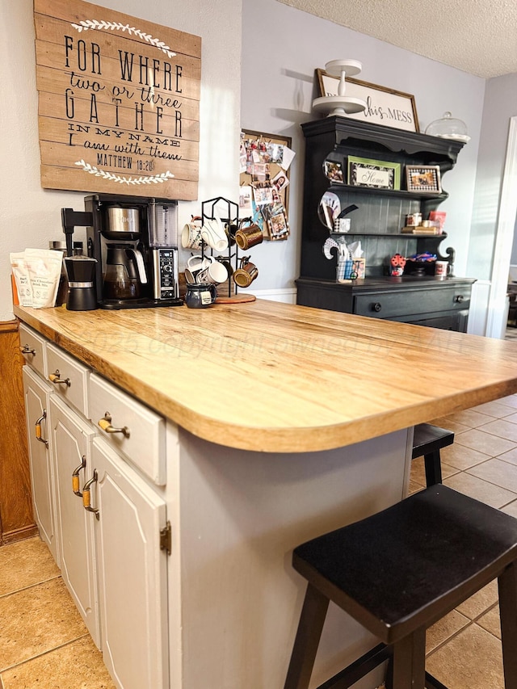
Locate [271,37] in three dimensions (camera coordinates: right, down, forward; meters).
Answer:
(0.07, -1.77, 2.86)

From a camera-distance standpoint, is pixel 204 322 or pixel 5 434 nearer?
pixel 204 322

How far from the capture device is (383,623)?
77 centimetres

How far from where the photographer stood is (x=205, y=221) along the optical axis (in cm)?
203

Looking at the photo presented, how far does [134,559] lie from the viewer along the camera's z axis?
99cm

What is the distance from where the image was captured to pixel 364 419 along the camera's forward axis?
720 millimetres

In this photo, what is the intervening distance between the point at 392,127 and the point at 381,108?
0.17 metres

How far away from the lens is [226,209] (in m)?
2.32

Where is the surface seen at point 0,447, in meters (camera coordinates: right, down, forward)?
(-1.00, 0.40, 1.93)

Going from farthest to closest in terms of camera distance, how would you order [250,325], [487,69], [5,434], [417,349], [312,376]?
[487,69], [5,434], [250,325], [417,349], [312,376]

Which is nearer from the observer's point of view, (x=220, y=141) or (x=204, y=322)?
(x=204, y=322)

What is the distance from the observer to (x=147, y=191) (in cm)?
203

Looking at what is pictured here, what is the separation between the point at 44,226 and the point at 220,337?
0.98 metres

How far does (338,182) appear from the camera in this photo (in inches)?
120

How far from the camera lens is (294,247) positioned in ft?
10.6

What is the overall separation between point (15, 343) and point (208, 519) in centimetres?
136

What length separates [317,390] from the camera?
0.84 meters

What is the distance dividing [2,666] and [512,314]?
7516 millimetres

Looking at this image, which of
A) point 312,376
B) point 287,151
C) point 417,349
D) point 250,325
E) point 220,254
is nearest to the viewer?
point 312,376

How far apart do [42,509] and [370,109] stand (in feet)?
10.1

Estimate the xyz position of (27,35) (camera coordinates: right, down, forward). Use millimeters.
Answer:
(-794, -1066, 1710)

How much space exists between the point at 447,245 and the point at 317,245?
1.62m
